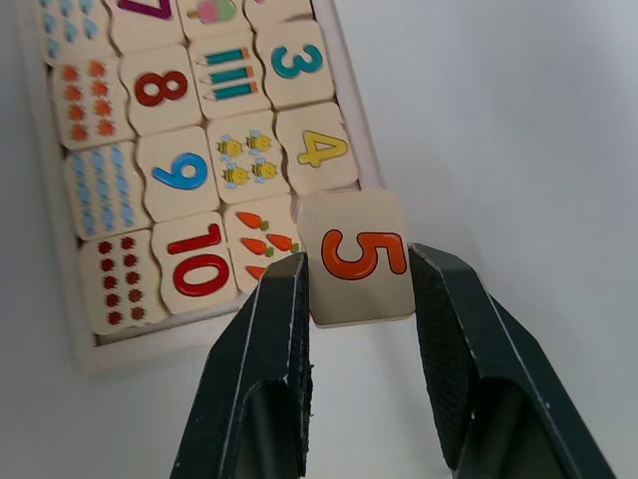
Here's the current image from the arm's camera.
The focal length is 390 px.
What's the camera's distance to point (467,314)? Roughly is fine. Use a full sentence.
The camera sees point (467,314) at a depth of 7cm.

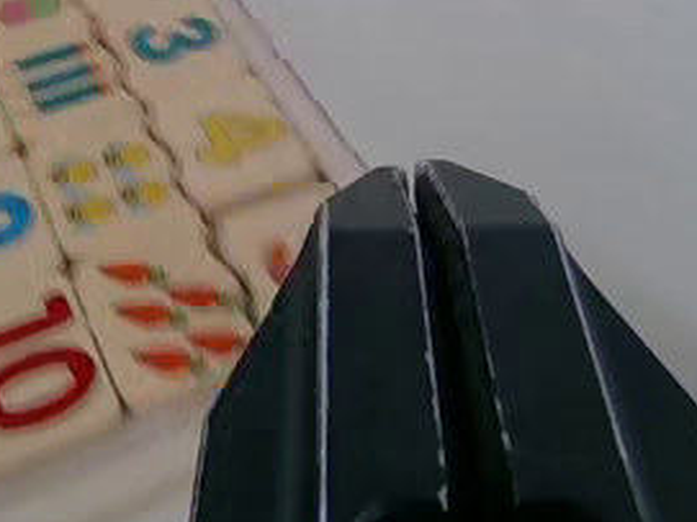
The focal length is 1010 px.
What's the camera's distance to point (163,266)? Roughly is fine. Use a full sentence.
The camera sees point (163,266) at a depth of 20cm.

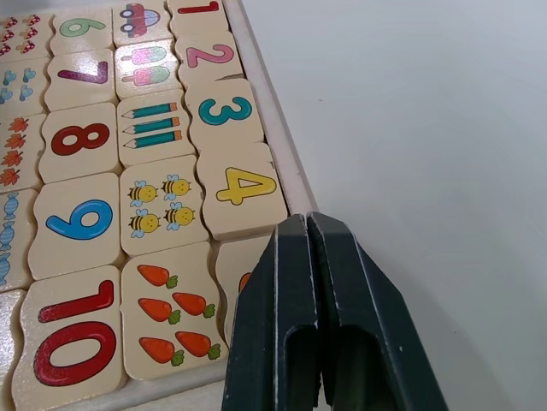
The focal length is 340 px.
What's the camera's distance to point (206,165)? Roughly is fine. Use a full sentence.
The camera sees point (206,165) at a depth of 12cm.

